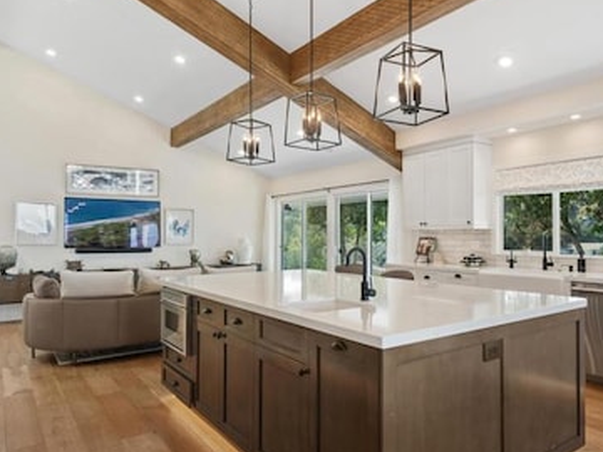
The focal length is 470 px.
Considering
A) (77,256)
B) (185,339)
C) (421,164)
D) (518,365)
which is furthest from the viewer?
(77,256)

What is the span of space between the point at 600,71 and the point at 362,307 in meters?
3.16

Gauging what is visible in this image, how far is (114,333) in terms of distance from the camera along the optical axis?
5087 millimetres

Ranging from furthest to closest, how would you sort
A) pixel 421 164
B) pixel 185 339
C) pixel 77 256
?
1. pixel 77 256
2. pixel 421 164
3. pixel 185 339

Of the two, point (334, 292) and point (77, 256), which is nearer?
point (334, 292)

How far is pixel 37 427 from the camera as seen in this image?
345 centimetres

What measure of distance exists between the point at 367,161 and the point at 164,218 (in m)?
4.10

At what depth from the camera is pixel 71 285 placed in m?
5.07

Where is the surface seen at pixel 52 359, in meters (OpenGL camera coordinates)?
(-2.58, -1.41, -5.33)

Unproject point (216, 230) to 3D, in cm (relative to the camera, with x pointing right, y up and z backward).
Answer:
(-164, -9, -969)

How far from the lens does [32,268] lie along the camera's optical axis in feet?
26.4

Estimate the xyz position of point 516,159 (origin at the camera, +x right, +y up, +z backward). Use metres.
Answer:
(2.42, 0.74, -5.03)

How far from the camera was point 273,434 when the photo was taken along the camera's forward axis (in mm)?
2424

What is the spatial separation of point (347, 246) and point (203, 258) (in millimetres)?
3031

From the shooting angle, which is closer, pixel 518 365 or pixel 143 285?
pixel 518 365

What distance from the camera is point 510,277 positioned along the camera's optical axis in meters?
4.38

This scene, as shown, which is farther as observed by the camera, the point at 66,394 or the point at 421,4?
the point at 66,394

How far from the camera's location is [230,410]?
2898 millimetres

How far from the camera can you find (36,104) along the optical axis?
26.8 feet

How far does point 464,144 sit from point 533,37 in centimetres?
171

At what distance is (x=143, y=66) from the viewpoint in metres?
6.95

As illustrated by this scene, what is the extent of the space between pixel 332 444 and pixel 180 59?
5.66 metres

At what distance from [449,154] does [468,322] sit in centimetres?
394
